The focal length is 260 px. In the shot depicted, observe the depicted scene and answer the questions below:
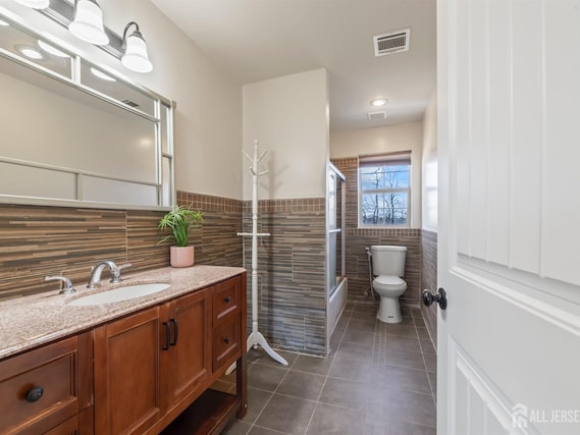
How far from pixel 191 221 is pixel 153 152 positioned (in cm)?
50

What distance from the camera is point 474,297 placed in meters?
0.63

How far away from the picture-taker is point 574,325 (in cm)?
36

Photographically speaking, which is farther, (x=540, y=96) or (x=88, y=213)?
(x=88, y=213)

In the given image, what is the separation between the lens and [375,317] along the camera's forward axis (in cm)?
308

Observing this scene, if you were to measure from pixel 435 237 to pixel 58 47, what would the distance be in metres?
2.80

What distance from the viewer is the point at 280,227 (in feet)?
7.92

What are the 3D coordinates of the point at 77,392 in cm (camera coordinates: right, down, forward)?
(-60, 50, 73)

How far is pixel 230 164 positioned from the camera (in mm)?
2360

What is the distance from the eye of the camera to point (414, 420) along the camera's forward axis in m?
1.49

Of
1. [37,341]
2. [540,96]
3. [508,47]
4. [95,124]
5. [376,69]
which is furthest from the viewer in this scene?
[376,69]

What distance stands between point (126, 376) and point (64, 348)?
25cm

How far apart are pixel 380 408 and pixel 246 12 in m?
2.66

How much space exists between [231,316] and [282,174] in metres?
1.39

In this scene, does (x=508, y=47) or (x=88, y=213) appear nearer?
(x=508, y=47)

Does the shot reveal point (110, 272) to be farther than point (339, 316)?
No

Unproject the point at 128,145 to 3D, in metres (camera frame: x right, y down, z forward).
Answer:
(-0.91, -0.41, 1.46)

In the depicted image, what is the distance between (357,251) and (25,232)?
3313 millimetres

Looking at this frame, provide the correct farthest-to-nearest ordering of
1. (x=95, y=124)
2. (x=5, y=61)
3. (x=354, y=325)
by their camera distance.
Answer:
(x=354, y=325)
(x=95, y=124)
(x=5, y=61)

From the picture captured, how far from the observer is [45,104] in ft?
3.65

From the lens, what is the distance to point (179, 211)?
167cm

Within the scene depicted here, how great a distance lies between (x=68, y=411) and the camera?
710mm

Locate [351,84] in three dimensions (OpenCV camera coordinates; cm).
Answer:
(60, -130, 247)
